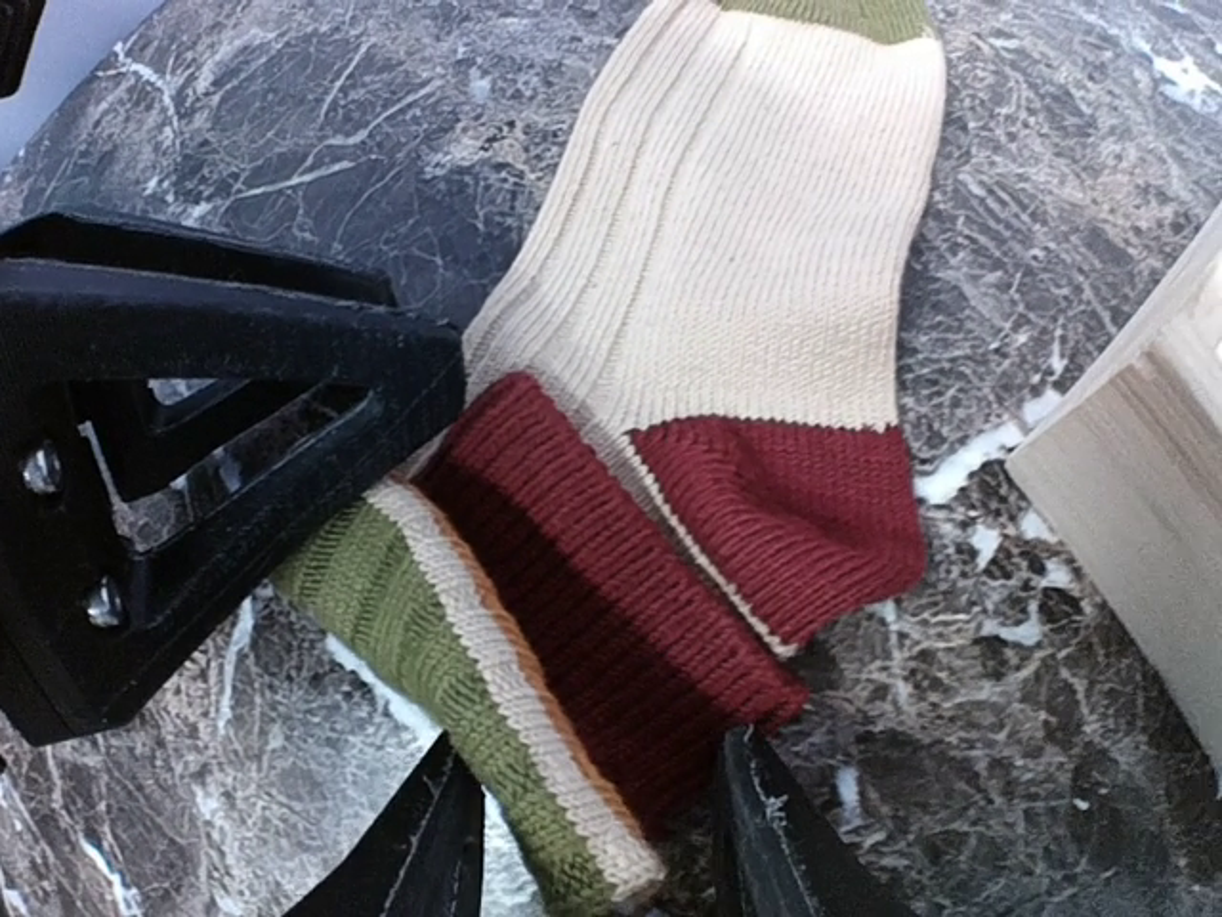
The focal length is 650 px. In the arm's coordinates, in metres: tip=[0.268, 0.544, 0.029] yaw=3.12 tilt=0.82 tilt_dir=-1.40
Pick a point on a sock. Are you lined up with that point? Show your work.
Sock: at (697, 297)
Going straight down, the gripper lands at: (595, 790)
Gap right in the picture ≈ 0.021 m
Gap up in the picture ≈ 0.085 m
Picture right, in the arm's axes = (cos(yaw), sin(yaw)) = (cos(3.12), sin(3.12)) = (-1.000, 0.022)
Picture up, in the arm's axes = (-sin(yaw), cos(yaw)) = (-0.022, -1.000)
Move = gap right × picture right + gap up × picture up = 0.021 × (-1.000, 0.022) + 0.085 × (-0.022, -1.000) = (-0.023, -0.085) m
Target = tip + move = (0.268, 0.544) + (-0.023, -0.085) = (0.245, 0.459) m
Length of the move = √((-0.023)² + (-0.085)²) = 0.088 m
Lined up (within 0.02 m)? 0.088 ≥ 0.02, so no
